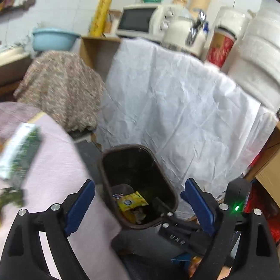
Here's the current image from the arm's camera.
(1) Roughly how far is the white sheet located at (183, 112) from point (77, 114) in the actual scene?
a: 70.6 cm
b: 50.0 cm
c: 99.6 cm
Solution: a
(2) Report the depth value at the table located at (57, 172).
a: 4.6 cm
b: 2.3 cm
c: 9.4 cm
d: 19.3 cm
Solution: d
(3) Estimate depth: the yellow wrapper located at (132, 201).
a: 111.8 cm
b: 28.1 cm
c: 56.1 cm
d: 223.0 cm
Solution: c
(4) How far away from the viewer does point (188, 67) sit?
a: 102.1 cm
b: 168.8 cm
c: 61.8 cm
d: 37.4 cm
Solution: d
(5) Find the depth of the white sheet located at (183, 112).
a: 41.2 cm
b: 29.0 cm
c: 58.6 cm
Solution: a
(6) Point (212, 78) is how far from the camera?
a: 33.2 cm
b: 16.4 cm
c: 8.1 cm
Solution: a
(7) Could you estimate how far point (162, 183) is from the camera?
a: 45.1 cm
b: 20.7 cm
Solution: a
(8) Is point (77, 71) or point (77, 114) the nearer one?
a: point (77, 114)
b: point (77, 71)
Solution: b
